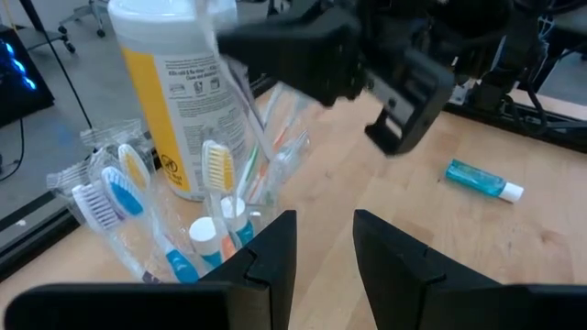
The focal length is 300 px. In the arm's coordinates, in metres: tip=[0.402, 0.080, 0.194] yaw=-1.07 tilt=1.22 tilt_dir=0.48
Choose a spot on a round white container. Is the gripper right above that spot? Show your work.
Round white container: at (170, 82)
Where the gripper would land: below the image
Offset right in the image ≈ -0.115 m
Offset up in the image ≈ 0.167 m
Image right, in the arm's axes = (cos(yaw), sin(yaw)) = (cos(-1.07), sin(-1.07)) = (0.480, -0.877)
Image up, in the arm's axes = (-sin(yaw), cos(yaw)) = (0.877, 0.480)
Move = offset right × image right + offset up × image up = -0.115 × (0.480, -0.877) + 0.167 × (0.877, 0.480) = (0.091, 0.181) m
Goal = tip + move = (0.402, 0.080) + (0.091, 0.181) = (0.493, 0.261) m
Length of the move = √(0.091² + 0.181²) = 0.203 m
Lined up (within 0.02 m)? 0.203 ≥ 0.02, so no
